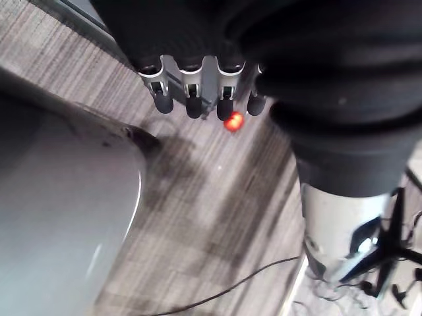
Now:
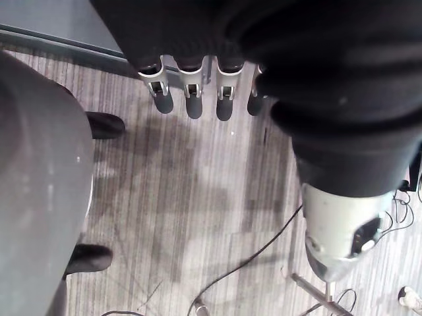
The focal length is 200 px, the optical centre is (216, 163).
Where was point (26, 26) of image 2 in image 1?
out of view
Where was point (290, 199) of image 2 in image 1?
[252, 257]
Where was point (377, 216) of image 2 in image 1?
on the gripper
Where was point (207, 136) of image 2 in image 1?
[194, 161]
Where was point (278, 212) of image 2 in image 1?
[235, 267]
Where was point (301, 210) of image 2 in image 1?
[258, 274]
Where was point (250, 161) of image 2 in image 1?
[227, 203]
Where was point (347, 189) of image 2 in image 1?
on the gripper
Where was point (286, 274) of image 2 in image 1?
out of view
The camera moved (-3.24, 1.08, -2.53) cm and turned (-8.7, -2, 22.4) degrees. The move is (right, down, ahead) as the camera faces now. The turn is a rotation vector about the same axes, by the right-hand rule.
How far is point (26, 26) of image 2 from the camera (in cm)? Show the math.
Same point in image 1: out of view, so can't triangulate
Depth ≈ 33.1 cm
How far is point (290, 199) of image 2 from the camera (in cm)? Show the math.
Same point in image 1: (252, 257)
Lens distortion: small
Corrected for the turn = (252, 257) rotated by (8.7, 2, -22.4) degrees = (283, 203)
Parallax in x = 283 − 290 = -7 px, too small to triangulate
Depth ≈ 71.4 cm
